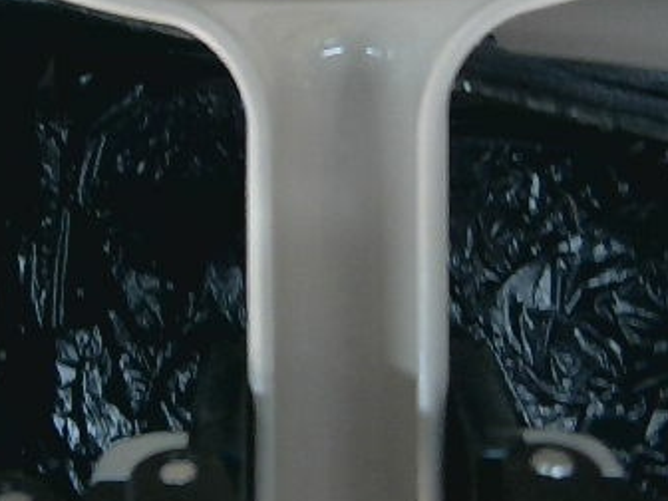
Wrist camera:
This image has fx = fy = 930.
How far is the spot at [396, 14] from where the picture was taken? Looks like 0.145 m.
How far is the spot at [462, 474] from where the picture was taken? Looks like 0.134 m.
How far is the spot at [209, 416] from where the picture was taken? Looks like 0.133 m.
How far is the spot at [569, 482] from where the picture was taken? Looks like 0.112 m.
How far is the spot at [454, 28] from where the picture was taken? Looks like 0.143 m.
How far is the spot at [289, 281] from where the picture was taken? Looks like 0.146 m.
